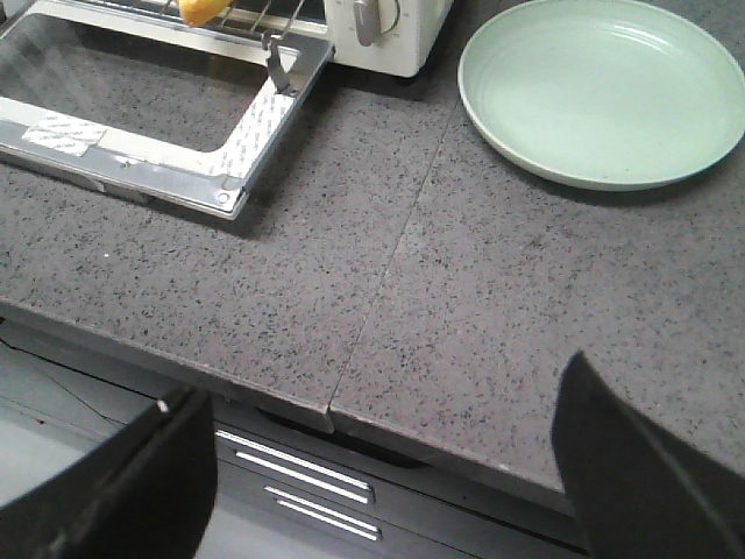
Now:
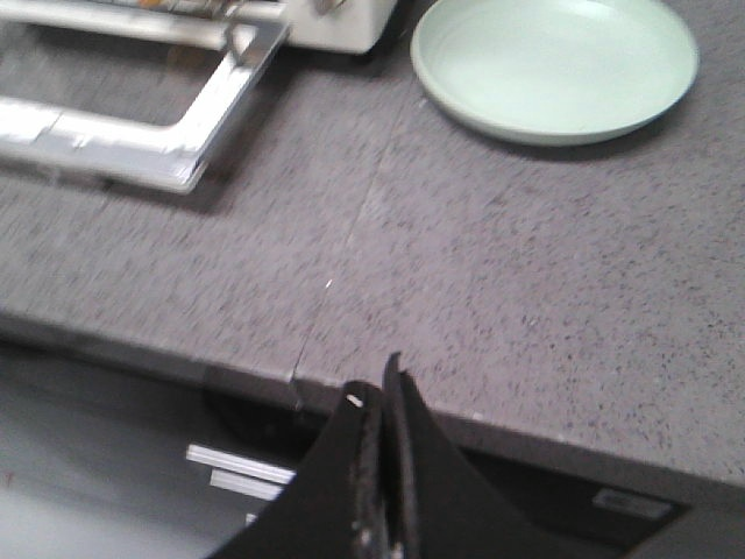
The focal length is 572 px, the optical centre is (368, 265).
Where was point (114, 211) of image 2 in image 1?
[158, 227]
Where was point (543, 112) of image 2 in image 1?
[587, 149]
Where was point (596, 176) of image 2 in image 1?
[637, 223]
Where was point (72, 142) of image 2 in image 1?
[118, 160]
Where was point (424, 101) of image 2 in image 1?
[467, 129]
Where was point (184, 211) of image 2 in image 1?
[226, 231]
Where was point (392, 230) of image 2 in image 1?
[429, 266]
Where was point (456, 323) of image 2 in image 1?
[488, 370]
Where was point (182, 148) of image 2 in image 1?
[226, 175]
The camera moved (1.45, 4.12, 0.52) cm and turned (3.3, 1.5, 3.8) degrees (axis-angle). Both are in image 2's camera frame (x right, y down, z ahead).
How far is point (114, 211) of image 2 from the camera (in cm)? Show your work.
Match in image 1: (158, 227)
Lens distortion: small
Without the rotation = (158, 227) rotated by (-3.3, -1.5, -3.8) degrees = (140, 274)
Shift in y = 274 - 211 = 63 px
Pixels from centre = 274 - 265 = 9 px
Depth = (focal length * move down - pixels from centre * move ahead) / shift = (572 * 4.12 - 9 * 0.52) / 63 = (2356.64 - 4.68) / 63 = 2351.96 / 63 = 37.3 cm
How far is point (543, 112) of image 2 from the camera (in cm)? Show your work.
Match in image 1: (587, 149)
Lens distortion: small
Without the rotation = (587, 149) rotated by (-3.3, -1.5, -3.8) degrees = (561, 170)
Shift in y = 170 - 112 = 58 px
Pixels from centre = 170 - 265 = -95 px
Depth = (focal length * move down - pixels from centre * move ahead) / shift = (572 * 4.12 - (-95) * 0.52) / 58 = (2356.64 - (-49.4)) / 58 = 2406.04 / 58 = 41.5 cm
